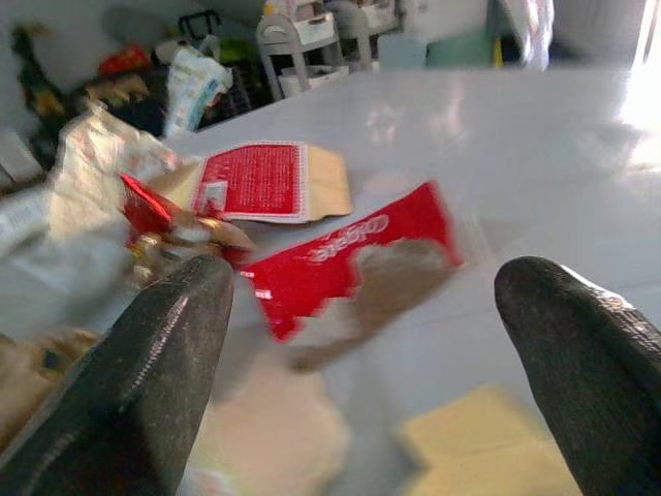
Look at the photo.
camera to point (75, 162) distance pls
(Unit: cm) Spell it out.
Thirty centimetres.
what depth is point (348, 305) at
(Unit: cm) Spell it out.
Twenty centimetres.
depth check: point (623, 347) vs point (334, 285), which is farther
Point (334, 285).
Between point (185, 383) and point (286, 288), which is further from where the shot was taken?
Point (286, 288).
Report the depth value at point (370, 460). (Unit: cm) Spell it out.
Thirteen centimetres.
